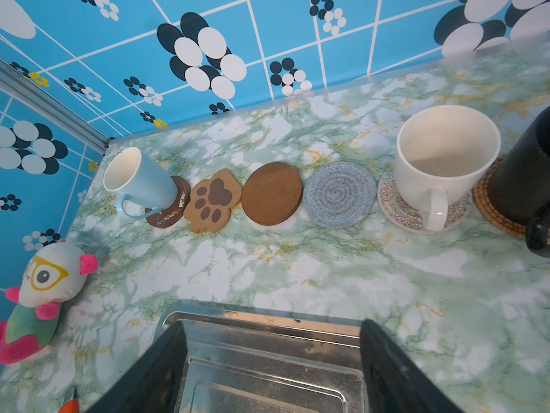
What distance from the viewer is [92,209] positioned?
58.7cm

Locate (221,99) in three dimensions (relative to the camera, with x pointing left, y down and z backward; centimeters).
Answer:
(13.0, -24.5, -55.4)

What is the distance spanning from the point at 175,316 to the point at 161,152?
38.4 cm

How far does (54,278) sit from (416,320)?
1.944 ft

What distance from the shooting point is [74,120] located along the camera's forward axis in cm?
63.7

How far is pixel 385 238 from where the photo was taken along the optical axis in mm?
317

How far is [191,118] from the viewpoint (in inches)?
24.28

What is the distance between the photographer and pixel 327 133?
420 mm

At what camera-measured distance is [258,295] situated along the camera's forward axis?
1.120 ft

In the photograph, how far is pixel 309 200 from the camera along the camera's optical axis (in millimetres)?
369

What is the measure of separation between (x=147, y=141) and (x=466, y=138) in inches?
26.50

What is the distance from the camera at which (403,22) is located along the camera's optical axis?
39.0cm

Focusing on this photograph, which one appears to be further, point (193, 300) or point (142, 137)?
point (142, 137)

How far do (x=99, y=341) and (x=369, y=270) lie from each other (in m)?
0.47

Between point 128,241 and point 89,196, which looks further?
point 89,196

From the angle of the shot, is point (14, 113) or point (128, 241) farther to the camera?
point (14, 113)

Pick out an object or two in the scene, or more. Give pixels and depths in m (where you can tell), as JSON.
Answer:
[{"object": "cream-white cup", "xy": [444, 157]}, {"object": "grey woven coaster", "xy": [339, 195], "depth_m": 0.355}, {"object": "whitish woven coaster", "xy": [398, 207], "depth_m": 0.320}, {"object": "dark brown disc coaster", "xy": [170, 215], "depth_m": 0.457}, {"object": "black cup", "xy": [544, 171]}, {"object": "paw coaster", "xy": [212, 199], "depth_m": 0.440}]

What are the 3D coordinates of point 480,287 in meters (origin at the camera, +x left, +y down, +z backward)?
(-0.226, 0.084, -0.266)
